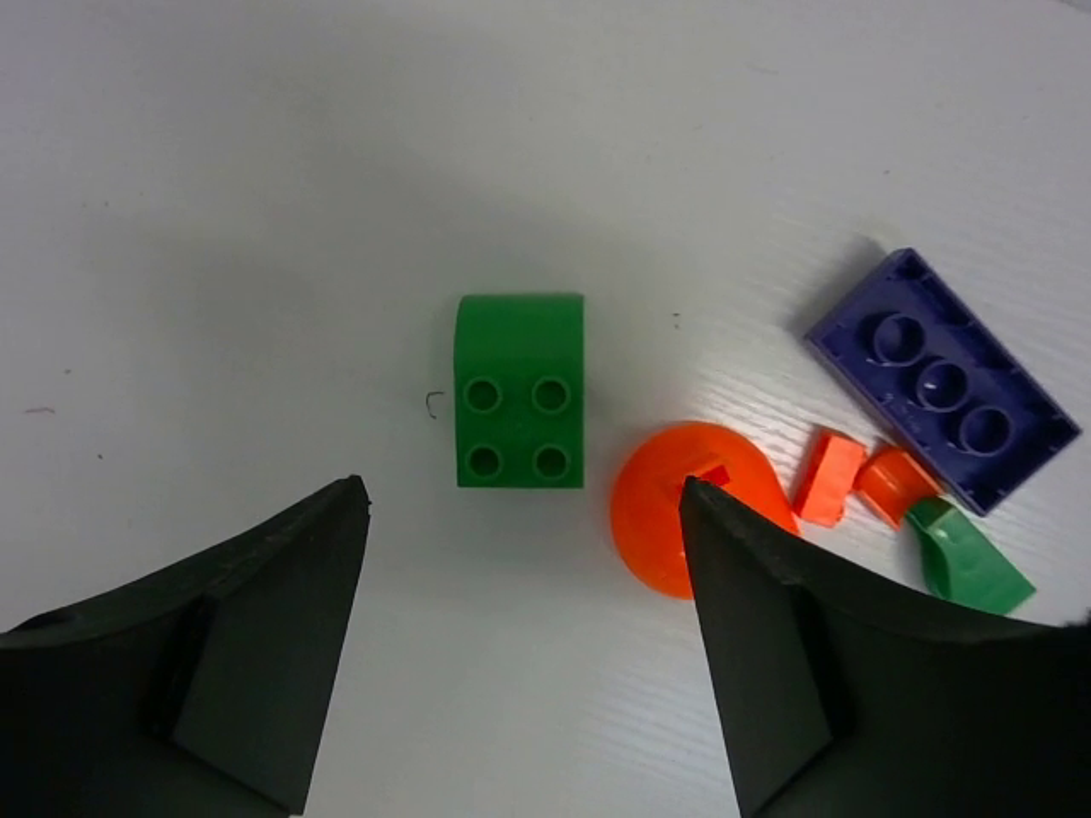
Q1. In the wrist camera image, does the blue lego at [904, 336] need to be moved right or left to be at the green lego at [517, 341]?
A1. Left.

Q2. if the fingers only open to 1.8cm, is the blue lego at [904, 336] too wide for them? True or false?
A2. True.

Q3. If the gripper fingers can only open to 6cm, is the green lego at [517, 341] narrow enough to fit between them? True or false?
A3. True.

